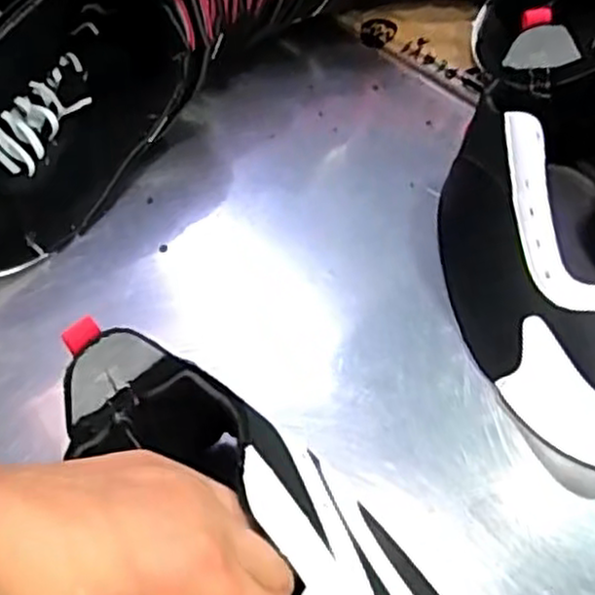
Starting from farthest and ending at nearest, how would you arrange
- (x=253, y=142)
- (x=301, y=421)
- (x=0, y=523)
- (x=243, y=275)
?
(x=253, y=142), (x=243, y=275), (x=301, y=421), (x=0, y=523)

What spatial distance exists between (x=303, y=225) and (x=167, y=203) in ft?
0.333

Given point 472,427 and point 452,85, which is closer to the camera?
point 472,427

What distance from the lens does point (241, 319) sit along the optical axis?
449mm

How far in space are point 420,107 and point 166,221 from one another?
229 mm

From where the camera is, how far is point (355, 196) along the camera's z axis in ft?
1.692

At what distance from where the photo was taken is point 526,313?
42.1cm

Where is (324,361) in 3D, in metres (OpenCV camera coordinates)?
(0.013, 0.034, 0.437)

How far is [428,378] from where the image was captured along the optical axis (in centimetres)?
43.3

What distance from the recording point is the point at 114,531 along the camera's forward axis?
0.243 metres

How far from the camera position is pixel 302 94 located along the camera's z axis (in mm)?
598

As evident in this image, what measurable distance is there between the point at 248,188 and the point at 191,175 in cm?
4.9

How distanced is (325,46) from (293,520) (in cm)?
47.5

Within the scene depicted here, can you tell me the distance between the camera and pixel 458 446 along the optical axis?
0.409 metres

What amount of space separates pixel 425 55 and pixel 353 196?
0.601ft

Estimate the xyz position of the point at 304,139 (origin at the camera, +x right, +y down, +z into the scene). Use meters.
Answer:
(0.005, -0.123, 0.552)

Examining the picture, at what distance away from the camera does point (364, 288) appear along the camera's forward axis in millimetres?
467

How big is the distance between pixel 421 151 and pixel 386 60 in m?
0.124

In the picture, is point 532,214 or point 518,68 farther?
point 518,68

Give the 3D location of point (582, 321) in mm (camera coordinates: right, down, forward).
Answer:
(143, 8, 406)

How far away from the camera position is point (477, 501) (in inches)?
15.40

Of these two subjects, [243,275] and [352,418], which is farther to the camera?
[243,275]

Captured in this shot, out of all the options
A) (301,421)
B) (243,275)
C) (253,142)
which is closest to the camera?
(301,421)
